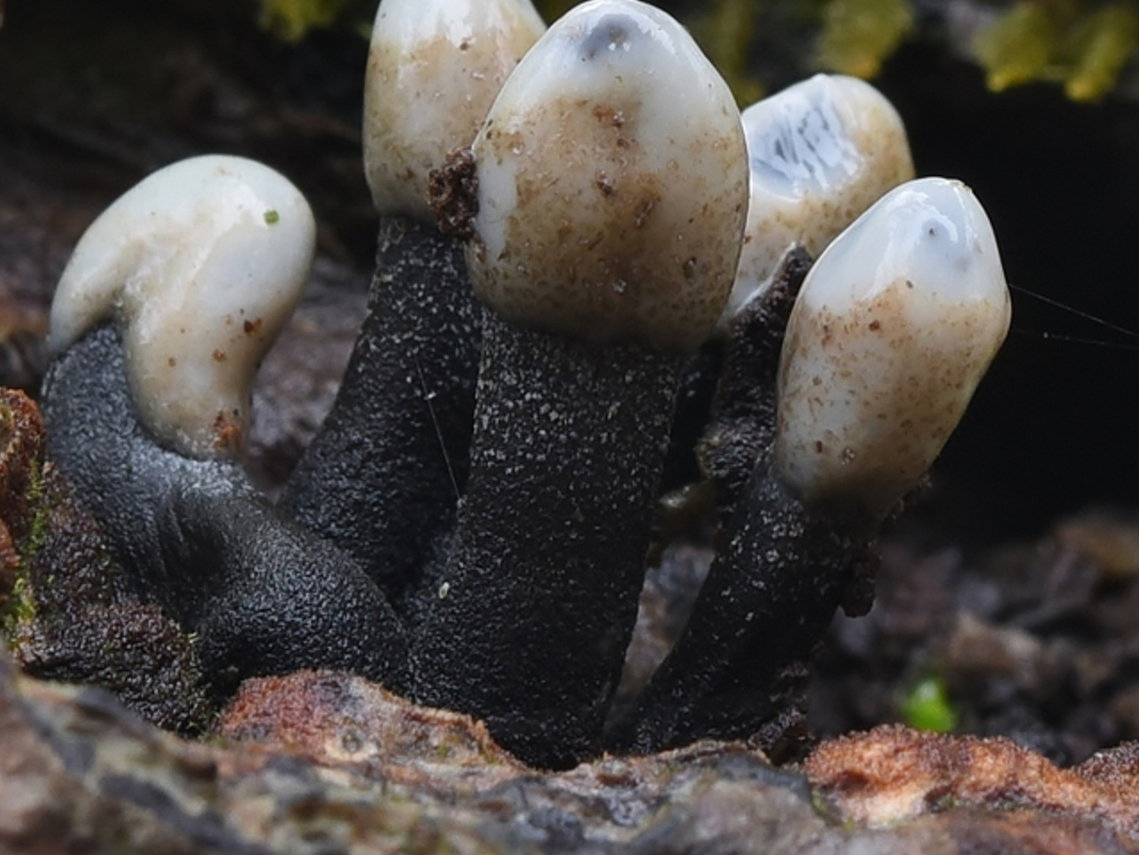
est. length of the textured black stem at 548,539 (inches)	0.5
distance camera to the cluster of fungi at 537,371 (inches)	2.8
